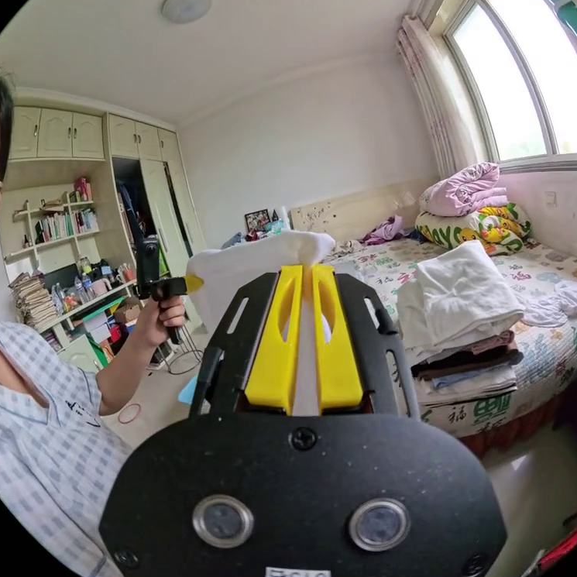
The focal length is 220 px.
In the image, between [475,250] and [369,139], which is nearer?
[475,250]

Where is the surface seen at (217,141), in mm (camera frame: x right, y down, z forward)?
(-1133, -2204, 2765)

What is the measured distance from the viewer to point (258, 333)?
8.0 centimetres

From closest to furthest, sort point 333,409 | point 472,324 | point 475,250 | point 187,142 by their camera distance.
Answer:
point 333,409 → point 472,324 → point 475,250 → point 187,142

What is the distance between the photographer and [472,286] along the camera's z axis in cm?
50.9

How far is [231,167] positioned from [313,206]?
4.528 feet

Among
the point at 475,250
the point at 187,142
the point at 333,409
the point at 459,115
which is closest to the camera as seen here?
the point at 333,409

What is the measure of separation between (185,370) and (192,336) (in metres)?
0.768

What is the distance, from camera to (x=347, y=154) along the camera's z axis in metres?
2.459

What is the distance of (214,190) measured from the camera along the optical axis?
305.0 centimetres

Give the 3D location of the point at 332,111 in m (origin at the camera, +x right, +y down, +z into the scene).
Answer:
(0.561, -2.366, 2.279)

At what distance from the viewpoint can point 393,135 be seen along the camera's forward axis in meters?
2.199

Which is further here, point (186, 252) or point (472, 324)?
point (186, 252)

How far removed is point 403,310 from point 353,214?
219.4 cm

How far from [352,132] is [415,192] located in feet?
3.857

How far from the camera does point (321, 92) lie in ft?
7.237

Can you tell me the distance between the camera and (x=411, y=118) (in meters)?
2.022

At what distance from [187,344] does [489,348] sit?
9.297ft

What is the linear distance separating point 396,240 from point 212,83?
317.0 cm

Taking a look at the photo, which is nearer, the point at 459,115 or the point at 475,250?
the point at 475,250

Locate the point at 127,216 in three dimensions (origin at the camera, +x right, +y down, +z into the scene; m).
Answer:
(-1.936, -0.801, 2.109)

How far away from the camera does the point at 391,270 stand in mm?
1587

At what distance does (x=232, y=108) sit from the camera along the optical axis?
2.538m
